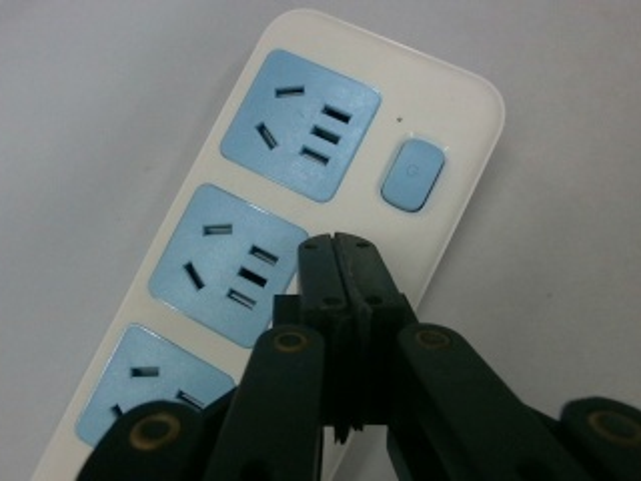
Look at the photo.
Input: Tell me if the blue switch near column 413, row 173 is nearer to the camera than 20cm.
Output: Yep.
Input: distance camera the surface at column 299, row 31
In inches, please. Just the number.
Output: 4.8
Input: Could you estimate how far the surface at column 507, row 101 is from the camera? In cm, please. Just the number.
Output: 14.4
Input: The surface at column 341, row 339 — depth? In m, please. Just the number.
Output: 0.076
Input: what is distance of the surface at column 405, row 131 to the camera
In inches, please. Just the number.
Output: 4.6
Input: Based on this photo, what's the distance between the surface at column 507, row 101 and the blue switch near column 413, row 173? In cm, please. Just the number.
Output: 5.5
